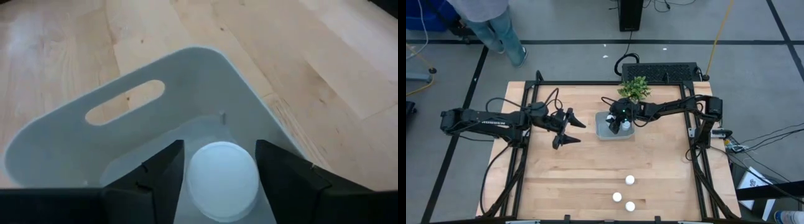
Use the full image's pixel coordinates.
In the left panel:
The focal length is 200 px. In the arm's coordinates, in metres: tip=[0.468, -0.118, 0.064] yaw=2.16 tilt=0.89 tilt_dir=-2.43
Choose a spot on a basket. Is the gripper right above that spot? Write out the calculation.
Basket: at (75, 143)
Going straight down, the gripper lands at: (219, 147)
Gap right in the image ≈ -0.101 m
Gap up in the image ≈ 0.014 m
Image right, in the arm's axes = (cos(yaw), sin(yaw)) = (cos(2.16), sin(2.16)) = (-0.556, 0.831)
Image up, in the arm's axes = (-sin(yaw), cos(yaw)) = (-0.831, -0.556)
Move = gap right * image right + gap up * image up = -0.101 * (-0.556, 0.831) + 0.014 * (-0.831, -0.556) = (0.045, -0.092) m
Goal = tip + move = (0.468, -0.118) + (0.045, -0.092) = (0.513, -0.210) m
Distance to move = sqrt(0.045^2 + (-0.092)^2) = 0.102 m
Lined up (within 0.02 m)? 0.102 >= 0.02, so no
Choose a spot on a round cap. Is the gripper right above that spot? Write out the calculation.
Round cap: at (222, 163)
Going straight down, the gripper lands at: (219, 147)
Gap right in the image ≈ 0.002 m
Gap up in the image ≈ -0.012 m
Image right, in the arm's axes = (cos(yaw), sin(yaw)) = (cos(2.16), sin(2.16)) = (-0.556, 0.831)
Image up, in the arm's axes = (-sin(yaw), cos(yaw)) = (-0.831, -0.556)
Move = gap right * image right + gap up * image up = 0.002 * (-0.556, 0.831) + (-0.012) * (-0.831, -0.556) = (0.009, 0.008) m
Goal = tip + move = (0.468, -0.118) + (0.009, 0.008) = (0.477, -0.110) m
Distance to move = sqrt(0.009^2 + 0.008^2) = 0.012 m
Lined up (within 0.02 m)? 0.012 < 0.02, so yes
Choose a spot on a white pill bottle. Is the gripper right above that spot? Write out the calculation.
White pill bottle: at (222, 181)
Going straight down, the gripper lands at: (219, 147)
Gap right in the image ≈ 0.001 m
Gap up in the image ≈ -0.020 m
Image right, in the arm's axes = (cos(yaw), sin(yaw)) = (cos(2.16), sin(2.16)) = (-0.556, 0.831)
Image up, in the arm's axes = (-sin(yaw), cos(yaw)) = (-0.831, -0.556)
Move = gap right * image right + gap up * image up = 0.001 * (-0.556, 0.831) + (-0.020) * (-0.831, -0.556) = (0.016, 0.012) m
Goal = tip + move = (0.468, -0.118) + (0.016, 0.012) = (0.484, -0.106) m
Distance to move = sqrt(0.016^2 + 0.012^2) = 0.02000 m
Lined up (within 0.02 m)? 0.02000 >= 0.02, so no
